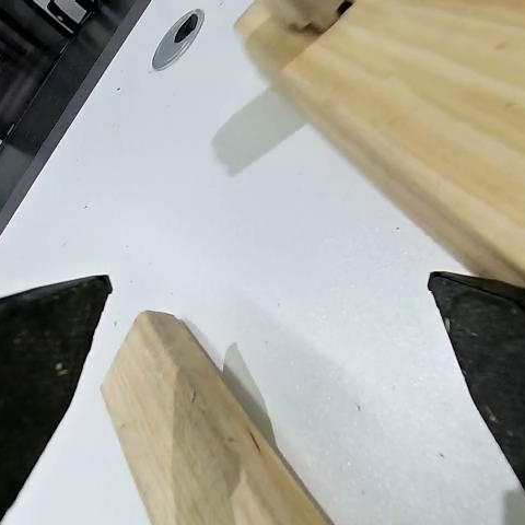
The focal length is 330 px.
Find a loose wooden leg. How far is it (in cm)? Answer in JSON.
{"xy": [197, 438], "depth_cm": 11.3}
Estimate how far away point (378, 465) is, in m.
0.10
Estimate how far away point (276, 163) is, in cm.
17.0
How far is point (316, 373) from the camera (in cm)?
11.7
